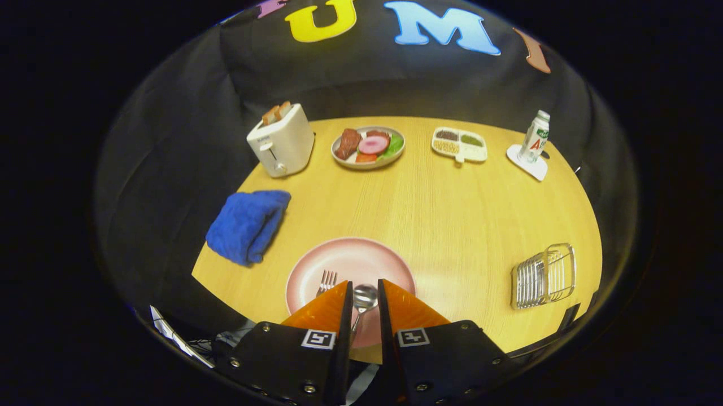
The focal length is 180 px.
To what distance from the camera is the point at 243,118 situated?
0.76m

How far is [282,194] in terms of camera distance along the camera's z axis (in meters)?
0.40

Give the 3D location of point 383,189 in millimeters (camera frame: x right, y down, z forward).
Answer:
(37, -54, 404)

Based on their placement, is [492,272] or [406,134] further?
[406,134]

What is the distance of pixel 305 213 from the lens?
1.277 feet

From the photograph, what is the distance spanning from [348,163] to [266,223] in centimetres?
24.8

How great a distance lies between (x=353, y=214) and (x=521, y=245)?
0.35 meters

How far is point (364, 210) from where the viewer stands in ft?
1.22

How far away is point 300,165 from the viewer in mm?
471

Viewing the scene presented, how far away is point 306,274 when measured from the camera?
0.29 meters

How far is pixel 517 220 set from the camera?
0.969ft

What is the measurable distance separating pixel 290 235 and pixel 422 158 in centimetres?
39.2

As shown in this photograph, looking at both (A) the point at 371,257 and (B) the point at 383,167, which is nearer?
(A) the point at 371,257

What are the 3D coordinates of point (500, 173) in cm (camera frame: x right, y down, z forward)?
(35.3, -11.1, 38.8)

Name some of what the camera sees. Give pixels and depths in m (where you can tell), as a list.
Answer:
- silver fork [326,281]: 0.279 m
- round pink plate [362,263]: 0.290 m
- wire cutlery holder [544,276]
- silver spoon [364,298]

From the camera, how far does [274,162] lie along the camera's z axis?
0.43 meters

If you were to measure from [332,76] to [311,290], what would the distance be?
80.9 centimetres

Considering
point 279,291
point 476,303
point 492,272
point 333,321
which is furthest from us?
point 279,291
